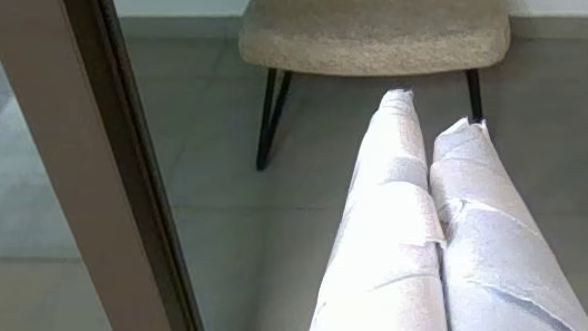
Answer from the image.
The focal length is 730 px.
- Given the surface at x=124, y=89 and the surface at x=302, y=51, return the one closer to the camera.
= surface at x=124, y=89
- Given the surface at x=399, y=7 and the surface at x=153, y=1, return the one closer to the camera.
= surface at x=399, y=7
- Given the surface at x=374, y=52 and the surface at x=273, y=148, return the one closer to the camera.
= surface at x=374, y=52
